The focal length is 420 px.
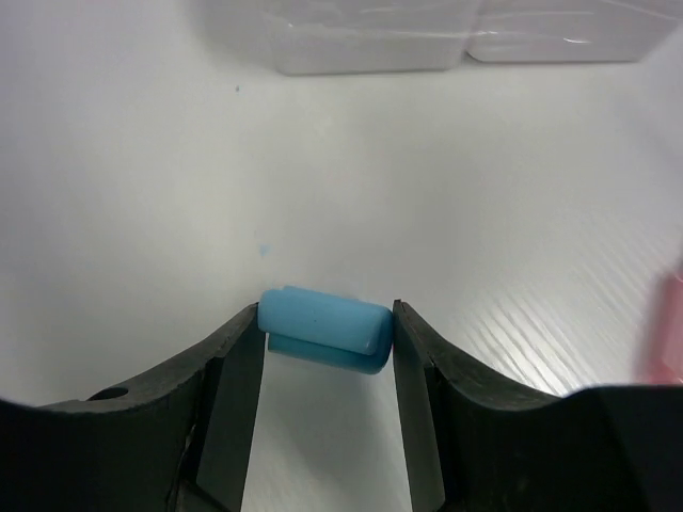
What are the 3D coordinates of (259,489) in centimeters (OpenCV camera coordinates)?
(-3.4, 9.3, 16.9)

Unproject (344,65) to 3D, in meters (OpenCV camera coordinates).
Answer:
(0.000, -0.096, 0.208)

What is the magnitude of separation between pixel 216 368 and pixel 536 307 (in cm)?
14.6

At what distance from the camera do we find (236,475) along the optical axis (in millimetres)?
104

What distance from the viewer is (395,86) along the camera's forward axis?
213 mm

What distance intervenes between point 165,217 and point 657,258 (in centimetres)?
22.7

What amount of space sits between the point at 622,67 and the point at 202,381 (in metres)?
0.248

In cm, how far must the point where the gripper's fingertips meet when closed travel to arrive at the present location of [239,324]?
3.7

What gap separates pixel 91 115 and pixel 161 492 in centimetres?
20.8

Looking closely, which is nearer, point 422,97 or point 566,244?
point 566,244

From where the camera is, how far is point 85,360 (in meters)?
0.183

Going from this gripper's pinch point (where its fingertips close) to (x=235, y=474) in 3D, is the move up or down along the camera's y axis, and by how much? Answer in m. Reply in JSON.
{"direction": "down", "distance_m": 0.034}

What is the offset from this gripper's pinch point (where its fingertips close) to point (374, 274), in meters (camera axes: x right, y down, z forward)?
(0.019, -0.012, 0.041)

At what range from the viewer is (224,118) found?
0.691 ft

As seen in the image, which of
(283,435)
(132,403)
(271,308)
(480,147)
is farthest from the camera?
(480,147)

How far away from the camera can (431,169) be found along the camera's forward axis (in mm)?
202

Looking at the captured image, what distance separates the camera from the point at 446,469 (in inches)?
2.76

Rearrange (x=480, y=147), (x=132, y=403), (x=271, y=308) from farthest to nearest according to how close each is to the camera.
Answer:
(x=480, y=147) → (x=271, y=308) → (x=132, y=403)

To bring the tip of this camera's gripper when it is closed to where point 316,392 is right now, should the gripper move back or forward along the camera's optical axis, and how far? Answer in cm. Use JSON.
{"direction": "forward", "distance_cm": 2.9}

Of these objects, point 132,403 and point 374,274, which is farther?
point 374,274

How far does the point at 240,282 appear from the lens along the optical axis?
19.0 centimetres

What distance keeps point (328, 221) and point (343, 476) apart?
109 millimetres

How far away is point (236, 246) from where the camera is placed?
0.637 ft

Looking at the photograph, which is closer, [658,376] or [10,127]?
[658,376]

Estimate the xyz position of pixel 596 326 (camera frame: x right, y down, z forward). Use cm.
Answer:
(11.0, 3.0, 18.2)

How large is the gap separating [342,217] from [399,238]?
28 mm

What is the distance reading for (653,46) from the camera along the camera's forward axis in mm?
207
